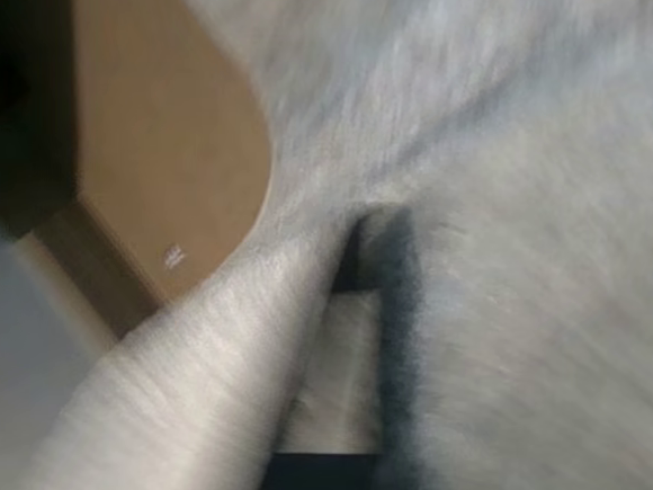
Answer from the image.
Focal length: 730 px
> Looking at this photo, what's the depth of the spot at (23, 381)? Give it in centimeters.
65.6cm
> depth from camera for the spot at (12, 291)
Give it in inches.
26.7in
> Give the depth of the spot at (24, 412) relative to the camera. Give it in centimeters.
65.0cm
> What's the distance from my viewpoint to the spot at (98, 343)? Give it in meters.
0.671m
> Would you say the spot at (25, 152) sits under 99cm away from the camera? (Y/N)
Y
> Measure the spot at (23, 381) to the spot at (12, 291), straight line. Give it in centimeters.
8.2cm
